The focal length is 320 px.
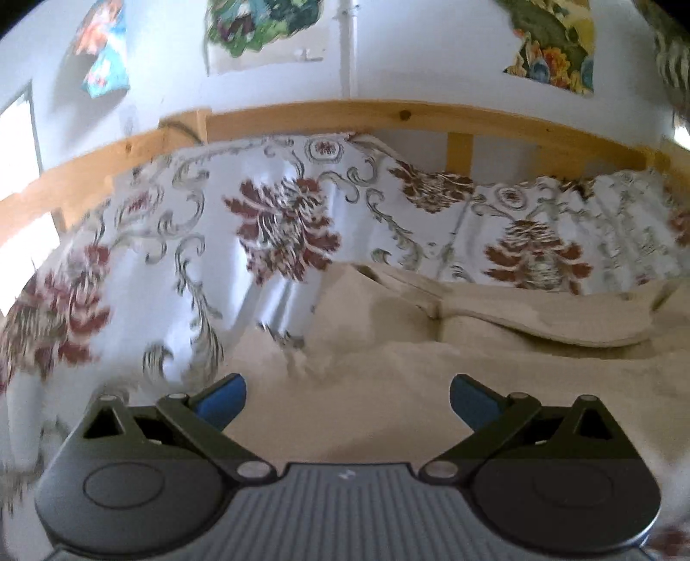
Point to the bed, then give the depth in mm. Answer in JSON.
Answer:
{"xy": [142, 259], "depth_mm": 276}

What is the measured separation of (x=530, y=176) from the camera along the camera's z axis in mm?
537

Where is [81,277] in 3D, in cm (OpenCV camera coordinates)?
(-26.9, -2.3, 23.9)

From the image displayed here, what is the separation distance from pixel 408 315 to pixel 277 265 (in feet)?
0.471

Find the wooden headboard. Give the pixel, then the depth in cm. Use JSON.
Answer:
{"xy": [387, 117], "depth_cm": 50.6}

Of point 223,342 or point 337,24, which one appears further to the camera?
point 337,24

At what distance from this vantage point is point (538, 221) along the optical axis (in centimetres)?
42.2

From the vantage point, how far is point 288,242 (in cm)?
34.9

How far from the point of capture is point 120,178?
37.7cm

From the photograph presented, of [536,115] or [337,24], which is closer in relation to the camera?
[337,24]

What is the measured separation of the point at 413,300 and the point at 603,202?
17.04 inches

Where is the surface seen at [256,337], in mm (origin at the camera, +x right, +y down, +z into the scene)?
(-75, 31, 257)

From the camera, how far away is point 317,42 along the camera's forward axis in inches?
18.62

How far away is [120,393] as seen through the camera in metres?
0.182

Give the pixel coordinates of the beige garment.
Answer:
(387, 388)

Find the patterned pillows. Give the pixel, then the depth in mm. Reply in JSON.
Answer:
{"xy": [283, 228], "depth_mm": 363}

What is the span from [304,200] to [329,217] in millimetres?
43

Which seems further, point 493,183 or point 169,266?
point 493,183

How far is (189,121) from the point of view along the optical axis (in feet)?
1.646

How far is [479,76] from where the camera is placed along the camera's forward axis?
0.481m

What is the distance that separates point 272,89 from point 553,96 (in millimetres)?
593
